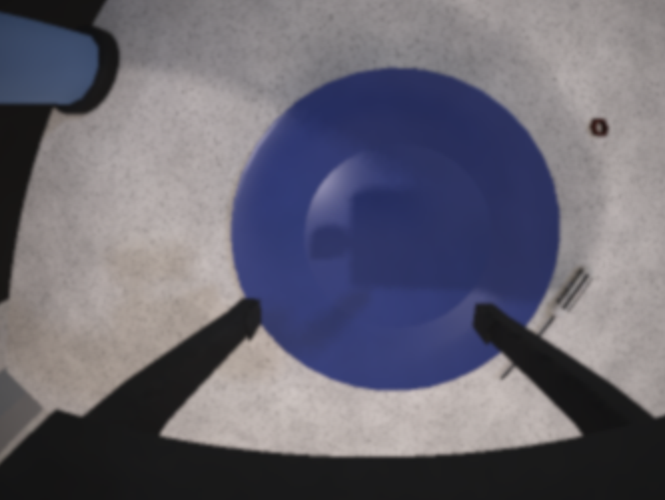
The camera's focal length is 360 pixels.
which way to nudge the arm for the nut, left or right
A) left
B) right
B) right
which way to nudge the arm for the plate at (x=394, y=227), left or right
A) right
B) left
A) right
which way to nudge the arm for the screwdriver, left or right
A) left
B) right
B) right
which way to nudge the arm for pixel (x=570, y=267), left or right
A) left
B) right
B) right
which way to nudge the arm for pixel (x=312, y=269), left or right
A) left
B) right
A) left
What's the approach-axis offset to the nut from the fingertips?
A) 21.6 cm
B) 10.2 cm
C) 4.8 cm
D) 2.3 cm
B) 10.2 cm
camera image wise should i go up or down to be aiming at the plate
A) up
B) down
A) up
